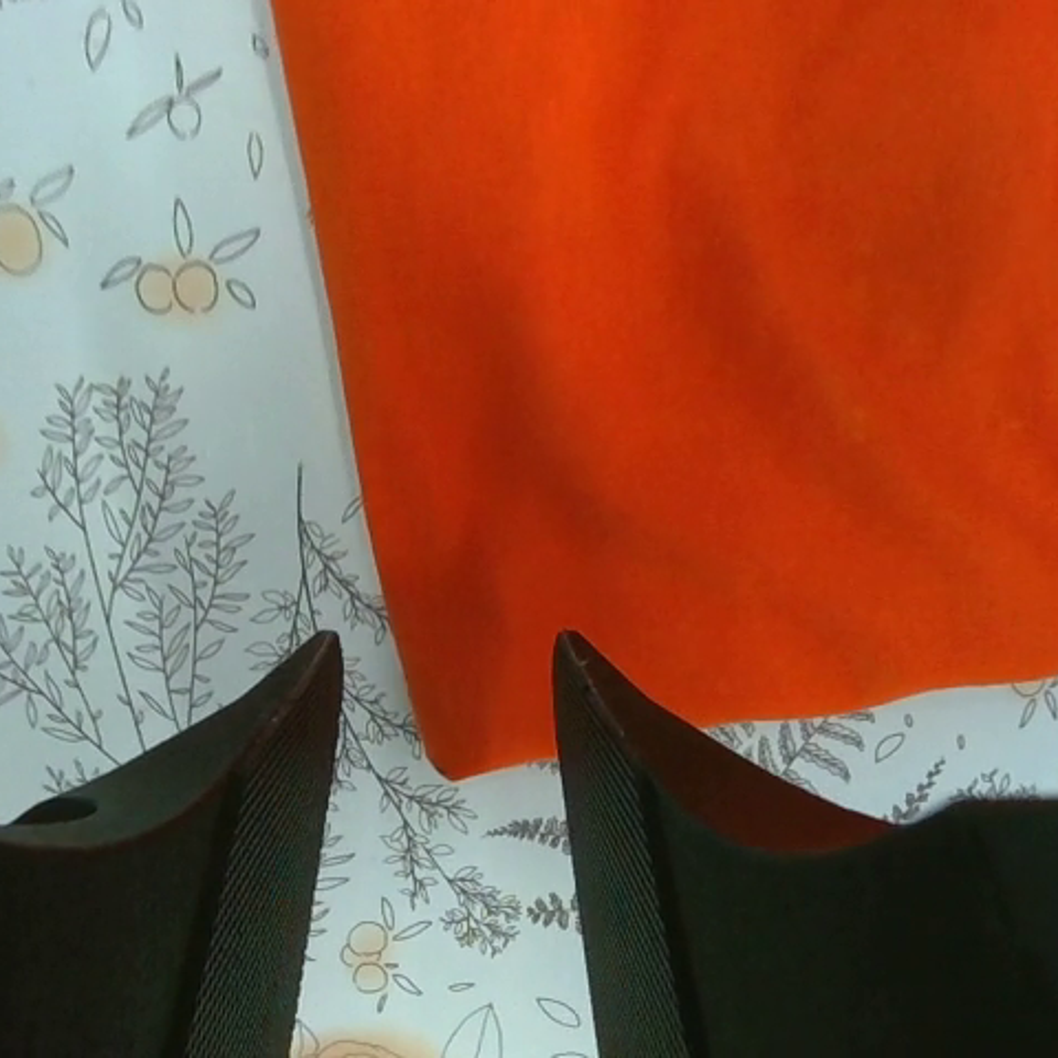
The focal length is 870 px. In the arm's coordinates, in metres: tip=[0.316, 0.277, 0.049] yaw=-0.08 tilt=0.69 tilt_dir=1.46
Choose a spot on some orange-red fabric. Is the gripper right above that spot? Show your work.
Orange-red fabric: pixel (748, 307)
Going straight down, the gripper lands at: (443, 604)
Offset right in the picture ≈ 0.056 m
Offset up in the picture ≈ 0.060 m
Picture right, in the arm's axes = (cos(yaw), sin(yaw)) = (cos(-0.08), sin(-0.08)) = (0.997, -0.080)
Picture up, in the arm's axes = (-sin(yaw), cos(yaw)) = (0.080, 0.997)
Move = offset right · picture right + offset up · picture up = 0.056 · (0.997, -0.080) + 0.060 · (0.080, 0.997) = (0.061, 0.055) m
Goal = tip + move = (0.316, 0.277) + (0.061, 0.055) = (0.377, 0.332) m
Length of the move = √(0.061² + 0.055²) = 0.082 m
Lined up (within 0.02 m)? 0.082 ≥ 0.02, so no
